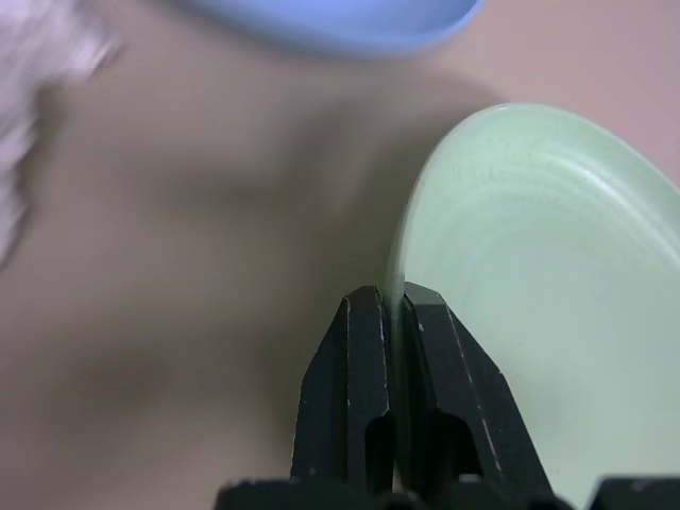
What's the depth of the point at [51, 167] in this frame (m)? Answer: approximately 0.101 meters
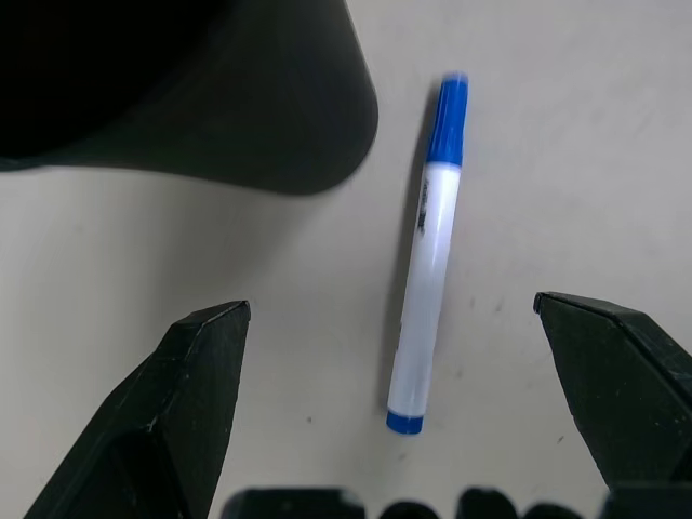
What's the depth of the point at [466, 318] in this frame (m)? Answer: approximately 0.162 meters
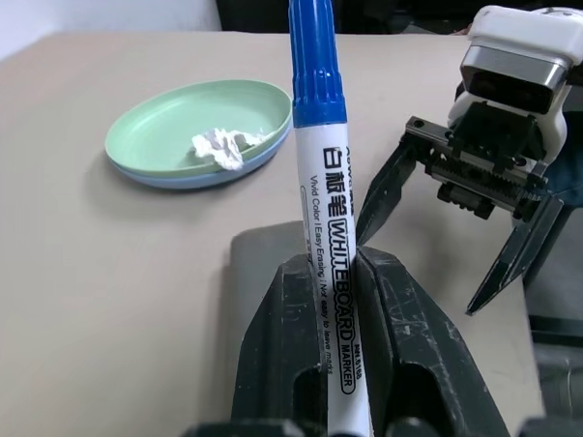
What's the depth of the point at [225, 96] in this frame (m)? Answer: approximately 0.451 meters
